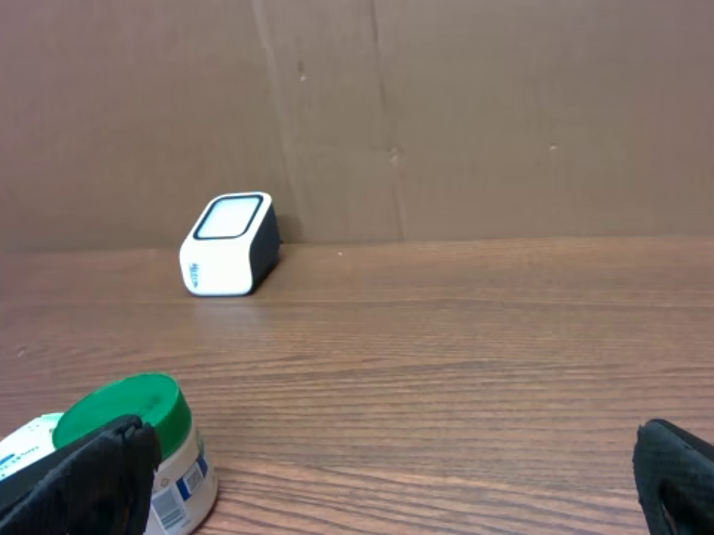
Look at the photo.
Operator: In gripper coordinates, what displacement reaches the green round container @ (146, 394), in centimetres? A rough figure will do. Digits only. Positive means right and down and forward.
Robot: -15, 11, 15
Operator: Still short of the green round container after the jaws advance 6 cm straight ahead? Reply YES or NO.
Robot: YES
